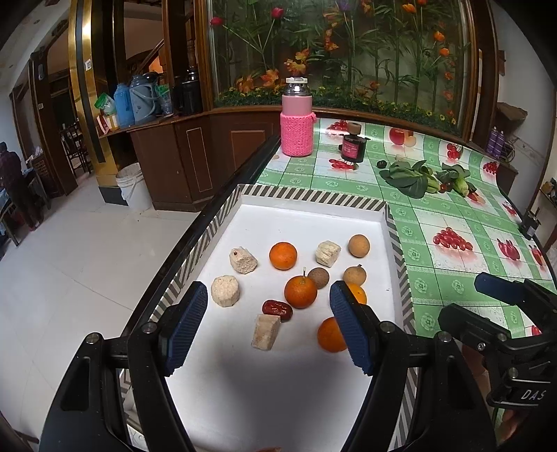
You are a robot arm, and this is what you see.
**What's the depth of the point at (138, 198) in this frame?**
158.1 centimetres

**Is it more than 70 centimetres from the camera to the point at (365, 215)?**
no

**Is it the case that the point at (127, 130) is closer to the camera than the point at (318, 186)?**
no

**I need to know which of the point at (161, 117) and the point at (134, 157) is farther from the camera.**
the point at (134, 157)

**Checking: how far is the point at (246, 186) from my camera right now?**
31.7 centimetres

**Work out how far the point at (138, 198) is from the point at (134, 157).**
44.9 centimetres

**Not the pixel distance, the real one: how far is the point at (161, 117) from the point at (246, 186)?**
134.1 centimetres

